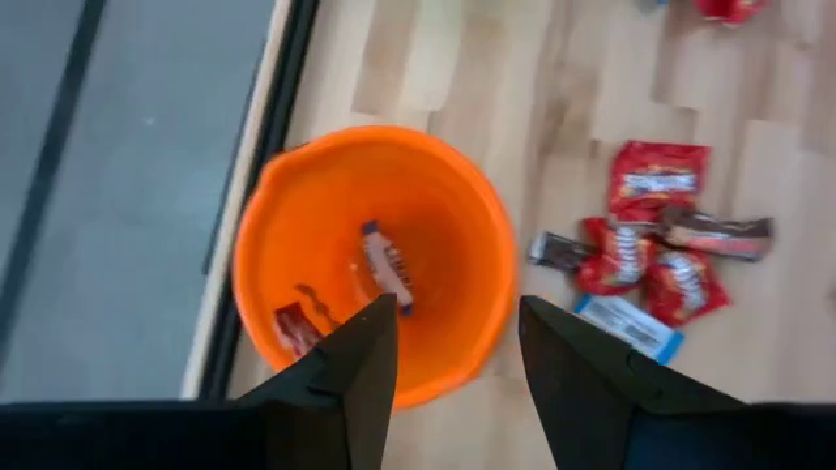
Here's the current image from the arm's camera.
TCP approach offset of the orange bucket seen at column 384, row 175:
0.201 metres
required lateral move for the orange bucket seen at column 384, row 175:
Left
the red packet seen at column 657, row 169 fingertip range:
0.329 metres
